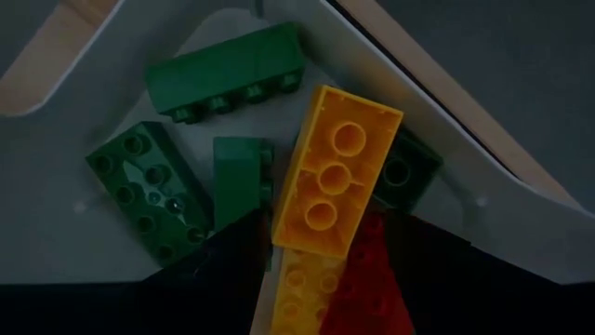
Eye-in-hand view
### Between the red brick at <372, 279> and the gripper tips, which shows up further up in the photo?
The gripper tips.

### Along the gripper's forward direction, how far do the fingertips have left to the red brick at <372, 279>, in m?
0.012 m.

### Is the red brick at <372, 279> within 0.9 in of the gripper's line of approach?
Nope.

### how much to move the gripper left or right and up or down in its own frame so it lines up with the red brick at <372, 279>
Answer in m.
0.021 m right; 0.037 m down.

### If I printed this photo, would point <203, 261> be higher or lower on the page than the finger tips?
Lower.

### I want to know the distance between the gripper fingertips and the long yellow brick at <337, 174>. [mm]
18 mm.

